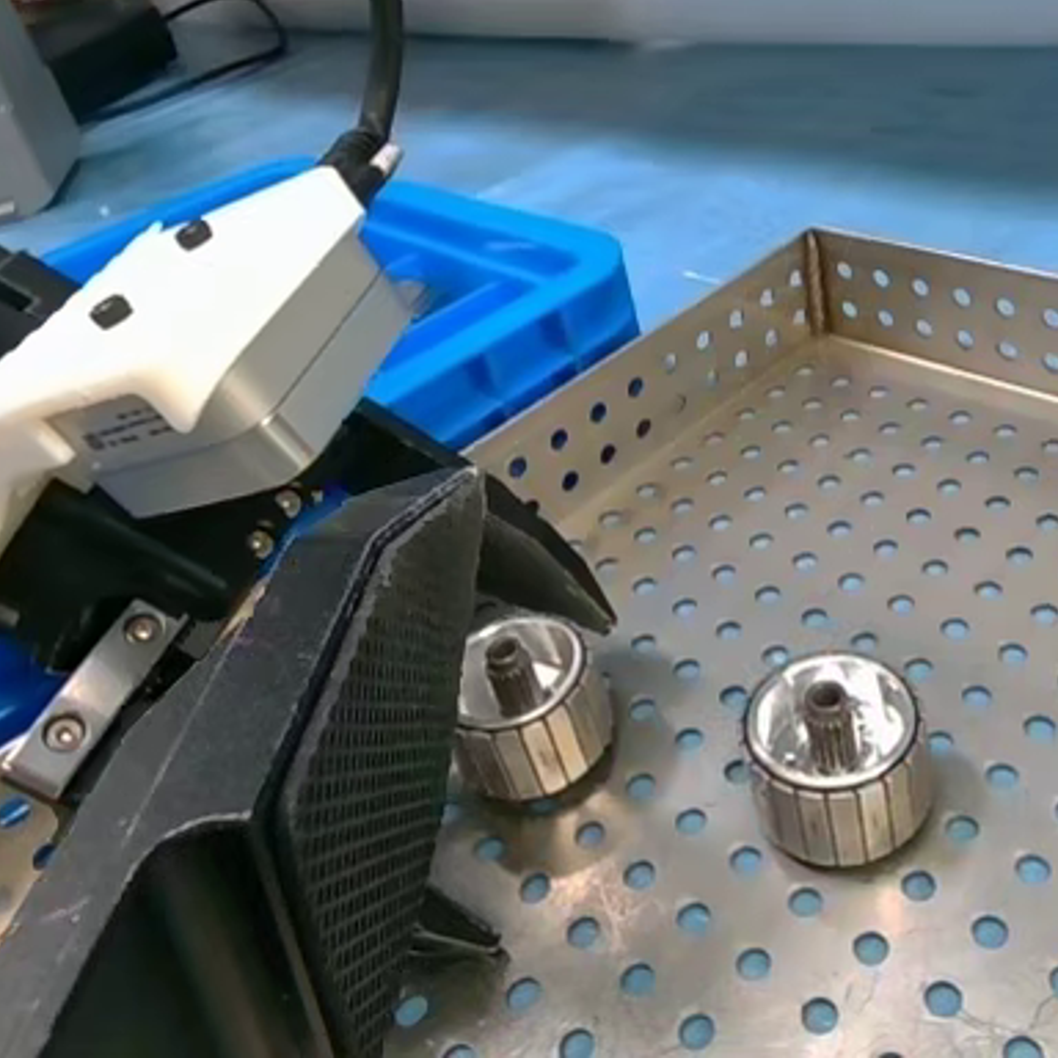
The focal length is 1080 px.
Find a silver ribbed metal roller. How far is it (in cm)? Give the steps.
Position in the image: (833, 720)
Edges: (822, 653), (855, 863)
Apparent span = sqrt((855 - 822)^2 + (863 - 653)^2) = 213 px
Real span ≈ 3.7 cm
Distance = focal length * real span / apparent span = 1080 * 3.7 / 213 = 18.8 cm
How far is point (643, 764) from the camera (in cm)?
22.2
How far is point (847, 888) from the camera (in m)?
0.190
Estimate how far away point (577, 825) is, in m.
0.212
